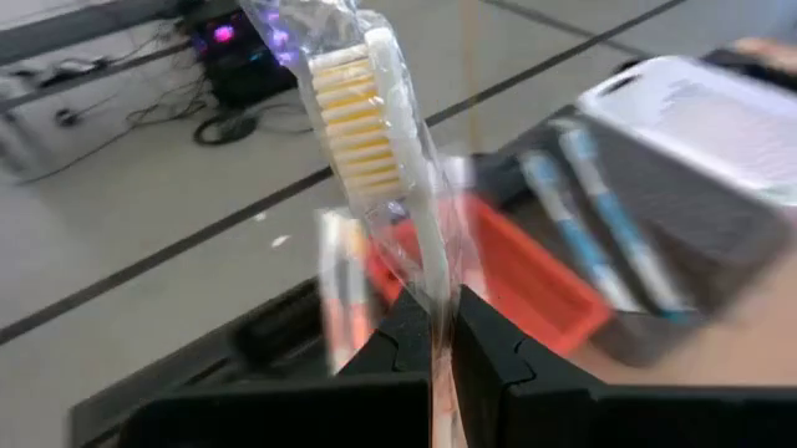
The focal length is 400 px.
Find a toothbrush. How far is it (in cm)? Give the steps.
Position in the image: (577, 143)
Edge pixels: (562, 120), (677, 315)
Apparent size = sqrt((677 - 562)^2 + (315 - 120)^2) = 226 px
True size ≈ 18.7 cm
Depth = focal length * true size / apparent size = 400 * 18.7 / 226 = 33.1 cm
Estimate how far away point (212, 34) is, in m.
1.964
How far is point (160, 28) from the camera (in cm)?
219.7
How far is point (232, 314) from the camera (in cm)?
131.7
